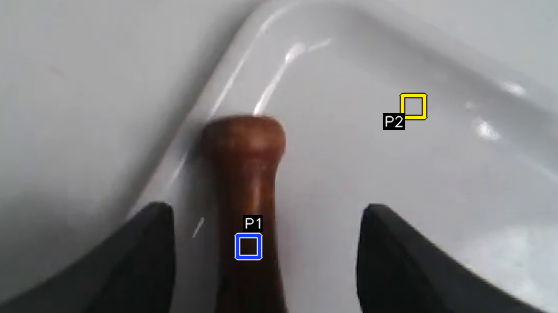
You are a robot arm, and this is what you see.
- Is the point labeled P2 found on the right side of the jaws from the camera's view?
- Yes.
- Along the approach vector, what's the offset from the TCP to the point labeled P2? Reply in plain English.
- To be level with the point labeled P2, the gripper must still advance 53 mm.
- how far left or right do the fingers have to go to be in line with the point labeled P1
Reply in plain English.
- The TCP must translate sideways to align with the point labeled P1, by 5 mm left.
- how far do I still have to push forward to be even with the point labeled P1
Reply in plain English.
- To be level with the point labeled P1, the gripper must still advance 10 mm.
